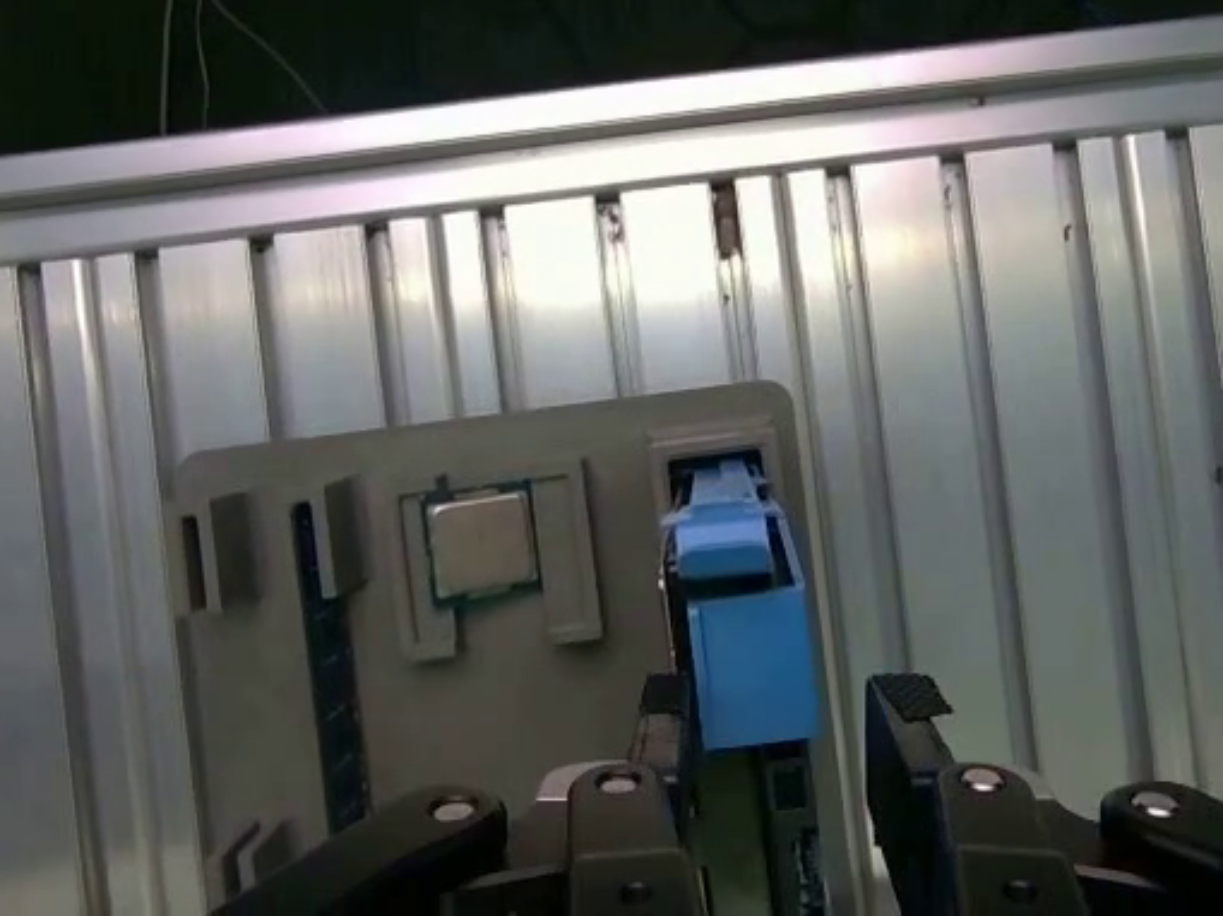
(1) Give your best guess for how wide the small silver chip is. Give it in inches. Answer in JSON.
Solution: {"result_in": 1.3}
